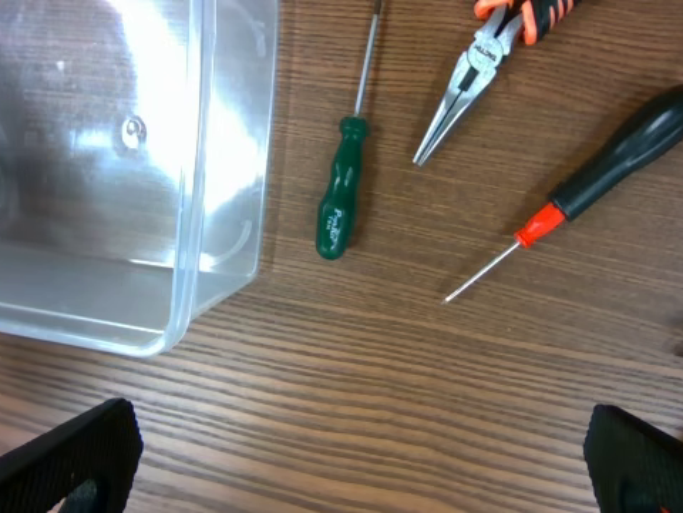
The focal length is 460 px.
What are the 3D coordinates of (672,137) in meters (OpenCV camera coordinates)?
(0.146, -0.052, 0.195)

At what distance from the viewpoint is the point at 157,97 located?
269 mm

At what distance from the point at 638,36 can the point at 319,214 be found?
0.175 m

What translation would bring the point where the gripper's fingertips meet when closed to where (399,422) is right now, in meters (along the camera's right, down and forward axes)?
(0.029, 0.060, 0.167)

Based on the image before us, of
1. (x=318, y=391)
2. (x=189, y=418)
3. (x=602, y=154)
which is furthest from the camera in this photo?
(x=189, y=418)

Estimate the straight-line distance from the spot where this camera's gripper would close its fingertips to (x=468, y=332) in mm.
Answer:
165

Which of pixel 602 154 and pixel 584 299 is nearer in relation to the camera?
pixel 602 154

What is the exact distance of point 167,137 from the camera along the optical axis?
27.1cm

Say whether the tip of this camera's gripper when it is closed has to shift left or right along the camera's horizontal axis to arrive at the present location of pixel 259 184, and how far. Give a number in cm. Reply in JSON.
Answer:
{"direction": "left", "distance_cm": 4.9}

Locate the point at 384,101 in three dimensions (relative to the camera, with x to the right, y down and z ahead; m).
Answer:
(0.023, -0.081, 0.241)

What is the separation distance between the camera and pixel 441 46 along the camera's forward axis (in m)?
0.231

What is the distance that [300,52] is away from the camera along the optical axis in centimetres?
24.7

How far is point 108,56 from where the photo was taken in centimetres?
27.3

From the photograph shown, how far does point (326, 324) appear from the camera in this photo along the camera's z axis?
264 mm

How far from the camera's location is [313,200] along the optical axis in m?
0.256

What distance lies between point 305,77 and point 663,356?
0.236 metres

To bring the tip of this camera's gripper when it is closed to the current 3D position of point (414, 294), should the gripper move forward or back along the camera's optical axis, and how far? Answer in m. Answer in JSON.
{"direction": "forward", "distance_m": 0.156}

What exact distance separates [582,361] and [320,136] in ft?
0.599

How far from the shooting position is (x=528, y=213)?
23.1 cm

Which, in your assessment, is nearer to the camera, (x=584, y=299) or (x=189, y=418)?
(x=584, y=299)

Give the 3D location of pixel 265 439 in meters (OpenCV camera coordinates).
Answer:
(-0.046, 0.111, 0.283)

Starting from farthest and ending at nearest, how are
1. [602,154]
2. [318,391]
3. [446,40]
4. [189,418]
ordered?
[189,418]
[318,391]
[446,40]
[602,154]

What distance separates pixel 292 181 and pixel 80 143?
136 mm

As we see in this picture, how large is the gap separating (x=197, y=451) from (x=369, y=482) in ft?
0.363

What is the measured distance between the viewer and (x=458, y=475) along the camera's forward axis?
0.846 ft

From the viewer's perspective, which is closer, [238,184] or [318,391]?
[238,184]

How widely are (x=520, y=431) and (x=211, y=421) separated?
183mm
